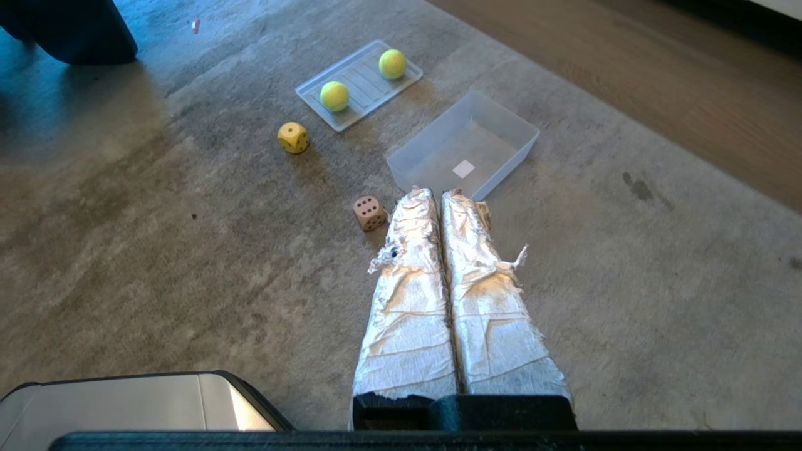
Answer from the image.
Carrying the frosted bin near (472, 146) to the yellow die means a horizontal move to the left in the frame.
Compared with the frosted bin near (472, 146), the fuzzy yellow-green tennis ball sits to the left in the photo.
